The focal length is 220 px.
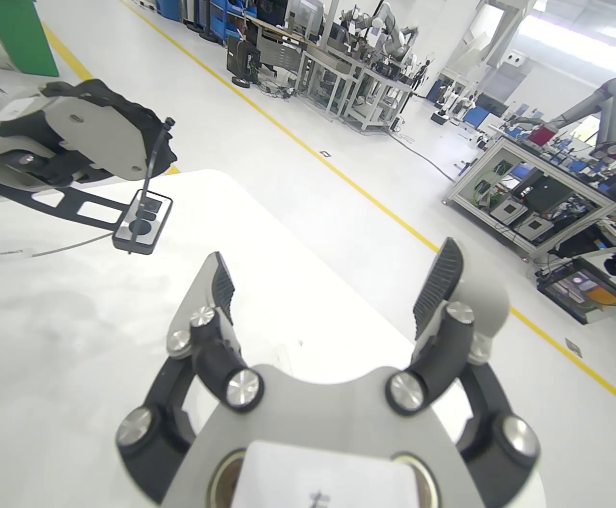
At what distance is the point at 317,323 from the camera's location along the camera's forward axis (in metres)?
0.440

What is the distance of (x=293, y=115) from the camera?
3.115 m

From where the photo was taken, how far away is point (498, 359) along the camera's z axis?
1508 millimetres

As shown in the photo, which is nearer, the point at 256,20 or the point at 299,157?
the point at 299,157

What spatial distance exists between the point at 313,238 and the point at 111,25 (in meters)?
4.119

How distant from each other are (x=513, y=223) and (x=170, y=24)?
6416 millimetres

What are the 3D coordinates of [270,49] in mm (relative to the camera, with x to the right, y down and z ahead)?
(-894, -2980, 3400)

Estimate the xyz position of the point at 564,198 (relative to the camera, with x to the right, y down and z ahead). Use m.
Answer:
(2.636, -0.435, 2.377)

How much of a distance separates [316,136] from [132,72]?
2.030 metres

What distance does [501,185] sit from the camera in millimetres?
2745

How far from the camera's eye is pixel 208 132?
6.720 ft

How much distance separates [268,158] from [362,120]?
89.73 inches

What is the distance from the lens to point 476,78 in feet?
18.257

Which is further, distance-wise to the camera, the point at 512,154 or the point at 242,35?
the point at 242,35

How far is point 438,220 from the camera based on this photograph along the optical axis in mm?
2582

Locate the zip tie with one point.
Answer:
(151, 158)

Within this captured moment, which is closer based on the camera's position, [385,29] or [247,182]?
[247,182]

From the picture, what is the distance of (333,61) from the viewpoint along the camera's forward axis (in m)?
3.344
